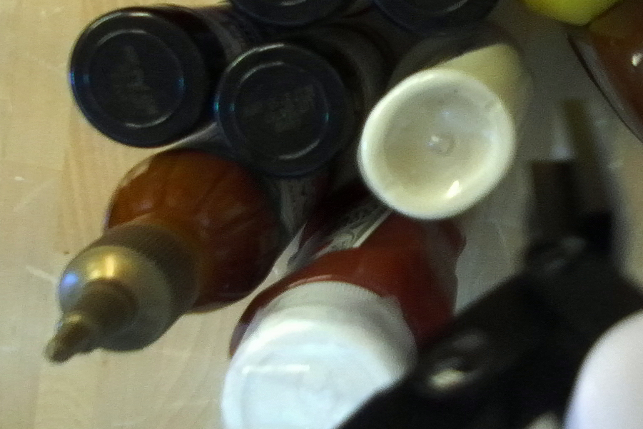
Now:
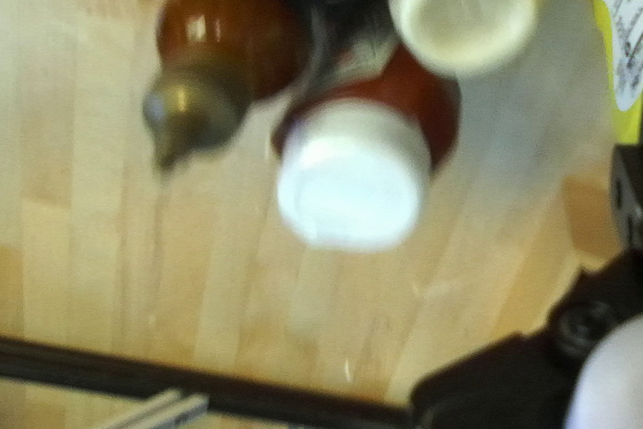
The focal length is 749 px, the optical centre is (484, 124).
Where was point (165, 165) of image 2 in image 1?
[65, 350]
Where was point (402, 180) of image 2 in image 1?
[376, 362]
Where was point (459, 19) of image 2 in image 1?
[427, 149]
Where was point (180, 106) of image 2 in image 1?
[102, 275]
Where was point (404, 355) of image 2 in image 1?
out of view
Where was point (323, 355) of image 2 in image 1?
out of view
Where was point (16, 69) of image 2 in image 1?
out of view
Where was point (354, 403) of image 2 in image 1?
out of view
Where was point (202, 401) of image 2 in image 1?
out of view
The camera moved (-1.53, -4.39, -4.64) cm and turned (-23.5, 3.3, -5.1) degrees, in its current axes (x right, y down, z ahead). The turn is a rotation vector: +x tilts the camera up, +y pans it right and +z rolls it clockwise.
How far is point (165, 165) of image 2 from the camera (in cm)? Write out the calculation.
In image 1: (65, 350)
Lens distortion: small
With the camera's turn undone = (65, 350) rotated by (23.5, -3.3, 5.1) degrees = (14, -2)
Shift in y = -2 - 165 = -167 px
Pixels from centre = -2 - 124 = -126 px
Depth = (focal length * move down - pixels from centre * move ahead) / shift = (749 * (-4.39) - (-126) * (-4.64)) / (-167) = (-3288.11 - 584.64) / (-167) = -3872.75 / (-167) = 23.2 cm
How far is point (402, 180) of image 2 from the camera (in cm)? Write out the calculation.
In image 1: (376, 362)
Lens distortion: small
With the camera's turn undone = (376, 362) rotated by (23.5, -3.3, 5.1) degrees = (330, 36)
Shift in y = 36 - 180 = -144 px
Pixels from centre = 36 - 124 = -88 px
Depth = (focal length * move down - pixels from centre * move ahead) / shift = (749 * (-4.39) - (-88) * (-4.64)) / (-144) = (-3288.11 - 408.32) / (-144) = -3696.43 / (-144) = 25.7 cm
